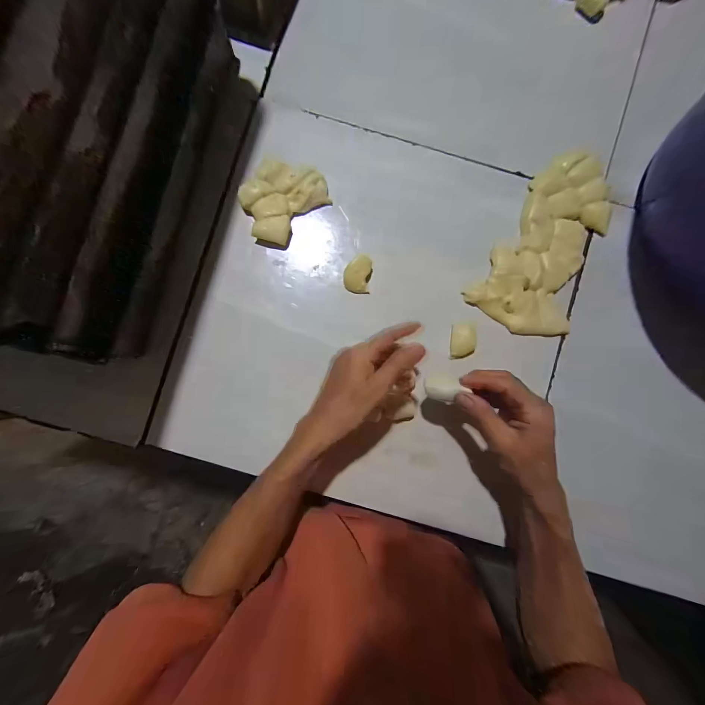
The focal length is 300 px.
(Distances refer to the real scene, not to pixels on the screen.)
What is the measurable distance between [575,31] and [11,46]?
0.738 m

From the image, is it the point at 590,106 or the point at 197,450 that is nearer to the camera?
the point at 197,450

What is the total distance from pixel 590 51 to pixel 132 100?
677 millimetres

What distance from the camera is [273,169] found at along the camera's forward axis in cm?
39.1

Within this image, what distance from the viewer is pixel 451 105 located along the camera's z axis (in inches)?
25.22

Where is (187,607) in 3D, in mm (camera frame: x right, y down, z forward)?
(-141, 218, 253)

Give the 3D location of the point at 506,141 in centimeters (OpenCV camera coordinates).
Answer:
(31.1, -42.6, 60.0)

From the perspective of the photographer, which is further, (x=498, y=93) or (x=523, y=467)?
(x=498, y=93)

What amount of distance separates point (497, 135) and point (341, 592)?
80.5 centimetres

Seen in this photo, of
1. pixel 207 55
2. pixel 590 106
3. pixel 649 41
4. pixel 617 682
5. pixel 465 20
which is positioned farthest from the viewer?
pixel 465 20

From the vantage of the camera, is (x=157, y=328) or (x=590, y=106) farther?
(x=590, y=106)

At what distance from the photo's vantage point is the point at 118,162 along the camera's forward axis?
0.303m

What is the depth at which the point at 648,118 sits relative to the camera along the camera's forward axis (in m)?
0.437

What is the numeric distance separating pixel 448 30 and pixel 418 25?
0.062 m

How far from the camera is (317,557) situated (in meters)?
0.297

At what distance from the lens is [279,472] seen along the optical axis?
0.977ft

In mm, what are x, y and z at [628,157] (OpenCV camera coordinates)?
(434, -306, 466)

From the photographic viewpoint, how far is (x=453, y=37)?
595mm

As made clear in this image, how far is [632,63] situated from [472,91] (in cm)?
26.7

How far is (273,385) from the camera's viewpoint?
0.550m

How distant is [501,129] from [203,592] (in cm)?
86.6

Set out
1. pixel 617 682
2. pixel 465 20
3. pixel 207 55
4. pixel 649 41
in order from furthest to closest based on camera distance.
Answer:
pixel 465 20, pixel 649 41, pixel 207 55, pixel 617 682

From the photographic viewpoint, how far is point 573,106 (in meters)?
0.514
